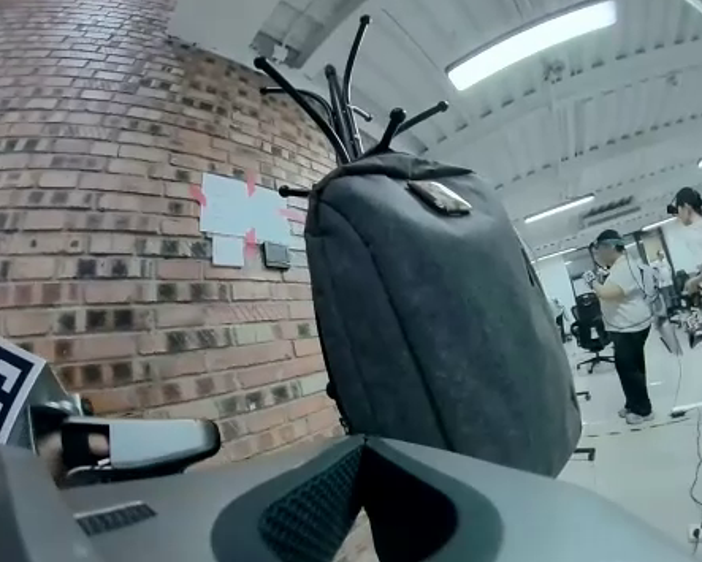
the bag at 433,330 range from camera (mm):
151
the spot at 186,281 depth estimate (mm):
557
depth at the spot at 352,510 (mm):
78
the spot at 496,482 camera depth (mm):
53
